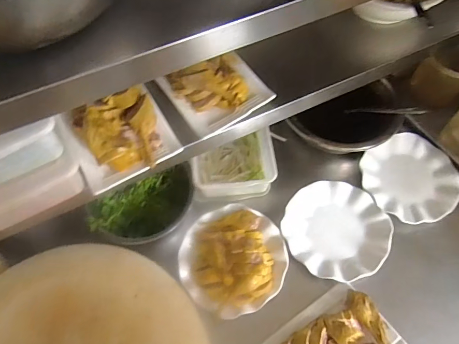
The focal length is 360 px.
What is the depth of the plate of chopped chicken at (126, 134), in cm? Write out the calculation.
Edges: (73, 156), (160, 112)
Physical size ~ 15.5 cm
Size in pixels = sqrt((160 - 73)**2 + (156 - 112)**2) = 97 px
Depth = focal length * physical size / size in pixels = 360 * 15.5 / 97 = 57.5 cm
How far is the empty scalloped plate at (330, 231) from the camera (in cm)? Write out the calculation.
Edges: (280, 229), (393, 229)
Physical size ~ 23.1 cm
Size in pixels = 393 - 280 = 113 px
Depth = focal length * physical size / size in pixels = 360 * 23.1 / 113 = 73.6 cm
